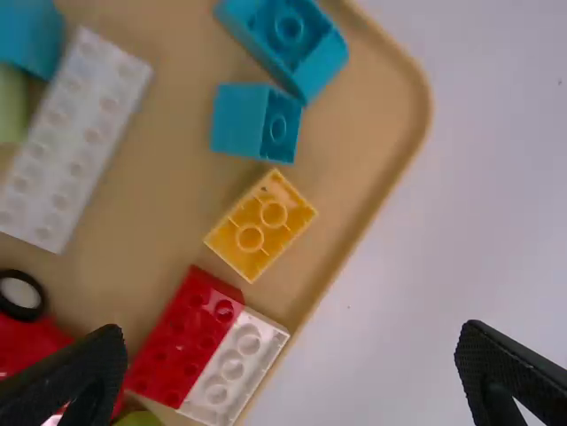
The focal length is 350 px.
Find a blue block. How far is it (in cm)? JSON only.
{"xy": [257, 119], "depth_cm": 15.2}
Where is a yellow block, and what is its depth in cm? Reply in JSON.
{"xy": [272, 215], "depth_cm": 16.8}
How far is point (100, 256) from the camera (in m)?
0.175
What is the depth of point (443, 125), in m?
0.206
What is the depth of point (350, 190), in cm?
19.5
